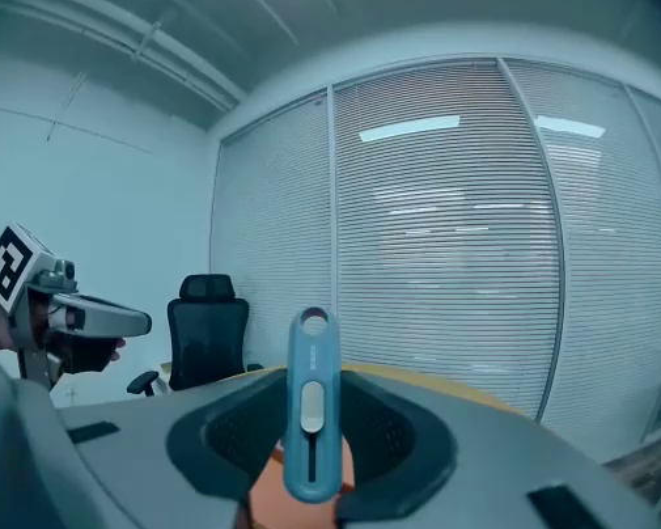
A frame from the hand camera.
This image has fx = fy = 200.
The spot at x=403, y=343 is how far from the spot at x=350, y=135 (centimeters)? 114.2 centimeters
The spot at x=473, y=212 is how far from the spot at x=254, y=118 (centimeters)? 165.3 centimeters
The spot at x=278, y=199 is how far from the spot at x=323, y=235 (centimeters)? 41.9 centimeters
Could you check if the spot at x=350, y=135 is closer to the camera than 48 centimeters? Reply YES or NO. NO
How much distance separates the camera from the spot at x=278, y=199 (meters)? 1.214 meters
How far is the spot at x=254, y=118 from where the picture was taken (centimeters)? 134.0 centimeters
